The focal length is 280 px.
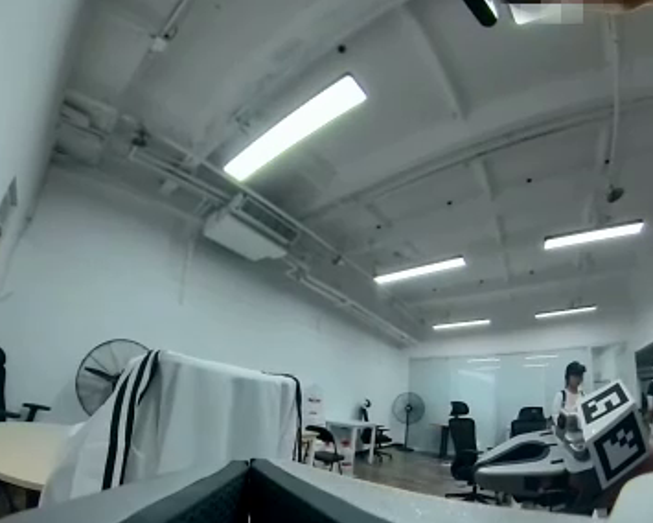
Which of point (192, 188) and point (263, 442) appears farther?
point (192, 188)

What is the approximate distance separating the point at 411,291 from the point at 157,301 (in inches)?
219.28

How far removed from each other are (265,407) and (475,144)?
320.6 centimetres

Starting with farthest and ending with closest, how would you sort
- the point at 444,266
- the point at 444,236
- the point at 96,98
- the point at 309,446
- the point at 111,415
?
the point at 444,236 → the point at 444,266 → the point at 309,446 → the point at 96,98 → the point at 111,415

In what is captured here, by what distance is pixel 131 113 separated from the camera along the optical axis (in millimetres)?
2038

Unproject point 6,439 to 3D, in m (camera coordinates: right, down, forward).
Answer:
(-1.316, 0.700, 0.509)

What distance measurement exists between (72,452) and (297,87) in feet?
8.53

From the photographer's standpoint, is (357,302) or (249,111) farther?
(357,302)

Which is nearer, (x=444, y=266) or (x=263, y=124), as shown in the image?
(x=263, y=124)

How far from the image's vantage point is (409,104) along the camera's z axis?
2.46m

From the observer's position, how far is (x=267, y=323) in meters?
3.81

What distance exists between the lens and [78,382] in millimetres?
1483

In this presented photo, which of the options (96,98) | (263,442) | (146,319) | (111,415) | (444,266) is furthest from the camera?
(444,266)

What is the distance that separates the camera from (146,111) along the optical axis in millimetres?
2068

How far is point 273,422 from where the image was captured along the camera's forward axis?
0.38 meters

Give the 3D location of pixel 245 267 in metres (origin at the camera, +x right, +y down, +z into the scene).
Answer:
(-1.098, 0.070, 3.723)

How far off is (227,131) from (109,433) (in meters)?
2.45

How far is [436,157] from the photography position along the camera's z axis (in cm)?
297.3

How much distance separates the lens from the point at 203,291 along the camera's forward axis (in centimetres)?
306.4

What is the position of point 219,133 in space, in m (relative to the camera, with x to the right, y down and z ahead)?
(-0.855, -1.133, 2.234)

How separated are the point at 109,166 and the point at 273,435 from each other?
3176mm

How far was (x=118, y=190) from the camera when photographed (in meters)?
2.47

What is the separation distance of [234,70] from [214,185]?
132.1 centimetres
